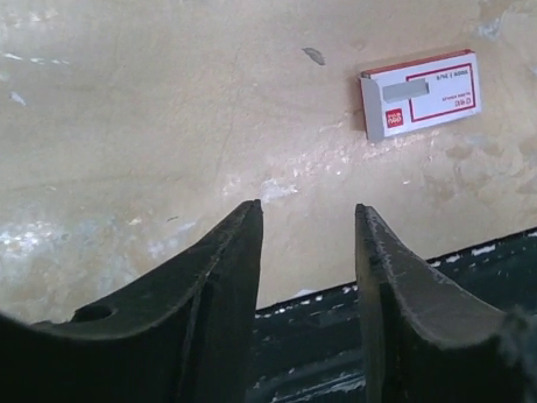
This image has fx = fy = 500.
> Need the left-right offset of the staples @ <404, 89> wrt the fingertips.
Right: 4.7 cm
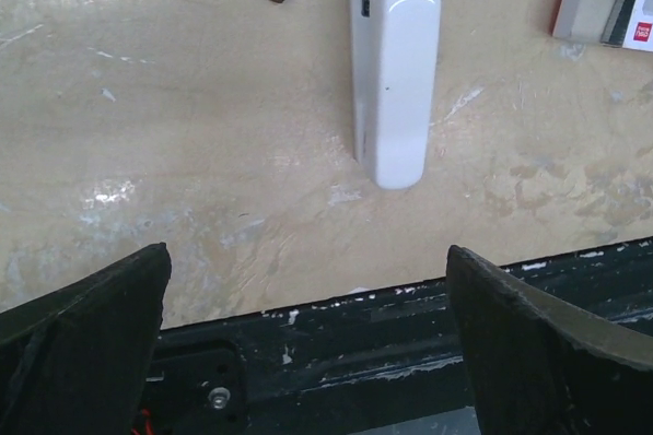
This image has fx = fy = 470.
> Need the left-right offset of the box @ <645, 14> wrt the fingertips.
Right: 18.5 cm
